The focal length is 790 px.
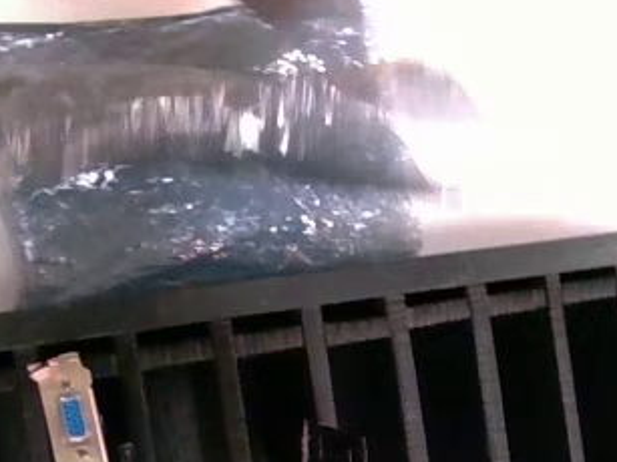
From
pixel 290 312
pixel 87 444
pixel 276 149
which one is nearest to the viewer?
pixel 87 444

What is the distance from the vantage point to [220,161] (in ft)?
1.324

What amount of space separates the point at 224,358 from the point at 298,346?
0.033m

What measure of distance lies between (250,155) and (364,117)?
0.075m

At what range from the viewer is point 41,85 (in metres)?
0.394

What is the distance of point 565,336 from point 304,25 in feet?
0.706

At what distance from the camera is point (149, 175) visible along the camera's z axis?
398 mm

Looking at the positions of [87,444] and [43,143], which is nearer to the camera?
[87,444]

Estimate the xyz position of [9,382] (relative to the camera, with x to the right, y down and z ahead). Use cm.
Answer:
(-11.9, 6.0, 30.7)

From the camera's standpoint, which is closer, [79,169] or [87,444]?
[87,444]

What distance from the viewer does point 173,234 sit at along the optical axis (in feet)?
1.317

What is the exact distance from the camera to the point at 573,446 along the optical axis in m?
0.357

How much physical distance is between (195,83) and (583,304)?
221mm

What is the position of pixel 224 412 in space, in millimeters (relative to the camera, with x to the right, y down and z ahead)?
(-35, 76, 323)

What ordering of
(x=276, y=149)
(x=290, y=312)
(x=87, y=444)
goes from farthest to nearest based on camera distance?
(x=276, y=149) → (x=290, y=312) → (x=87, y=444)

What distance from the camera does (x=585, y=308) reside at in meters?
0.383

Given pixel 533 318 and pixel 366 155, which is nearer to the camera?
pixel 533 318

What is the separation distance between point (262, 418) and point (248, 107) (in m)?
0.158

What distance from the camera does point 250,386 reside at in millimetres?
366

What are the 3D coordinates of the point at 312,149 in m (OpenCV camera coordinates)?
(0.002, -0.042, 0.422)

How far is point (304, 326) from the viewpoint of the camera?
336 mm

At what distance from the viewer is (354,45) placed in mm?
452

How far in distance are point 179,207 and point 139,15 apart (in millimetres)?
132
